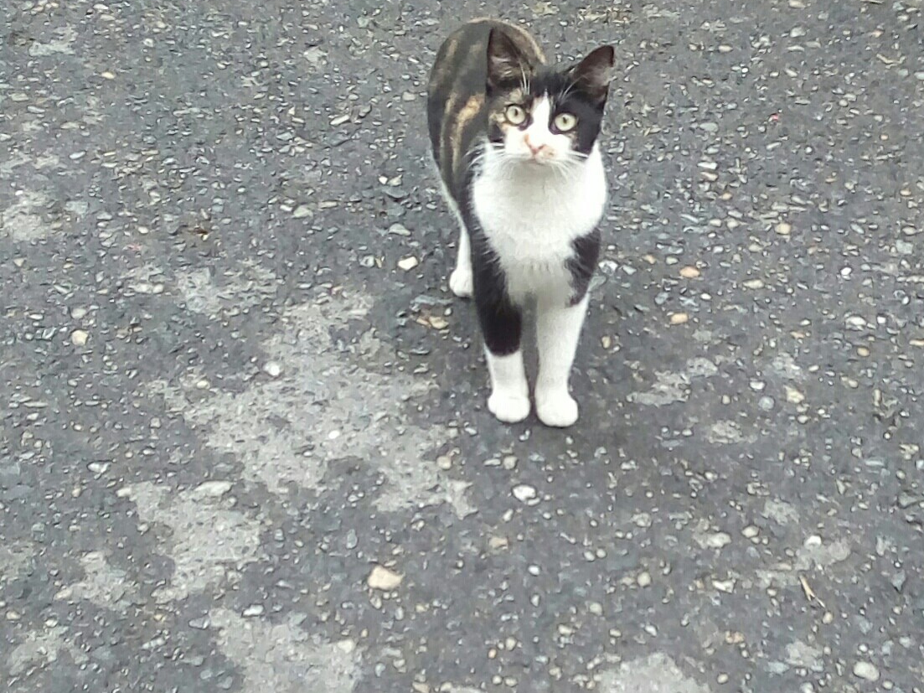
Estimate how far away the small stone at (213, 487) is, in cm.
231.4
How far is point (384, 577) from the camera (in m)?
2.170
